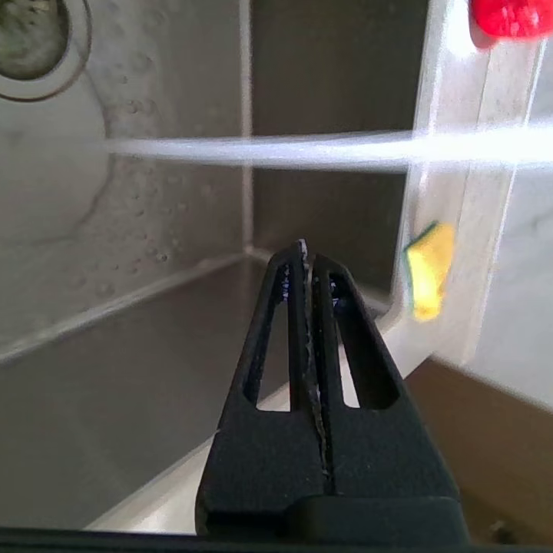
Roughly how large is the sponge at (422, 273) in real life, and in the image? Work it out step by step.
Actual span ≈ 10.6 cm
Opposite edges: (415, 319), (431, 221)
Span in the image = √((431 − 415)² + (319 − 221)²) = 99 px
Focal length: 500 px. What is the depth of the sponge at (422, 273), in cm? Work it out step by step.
Distance = focal length × actual span ÷ span in the image = 500 × 10.6 ÷ 99 = 53.5 cm
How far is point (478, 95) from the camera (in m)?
0.501
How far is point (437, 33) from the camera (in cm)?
42.9
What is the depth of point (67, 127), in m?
0.416
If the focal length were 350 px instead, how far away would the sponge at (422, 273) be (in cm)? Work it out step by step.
Distance = focal length × actual span ÷ span in the image = 350 × 10.6 ÷ 99 = 37.5 cm
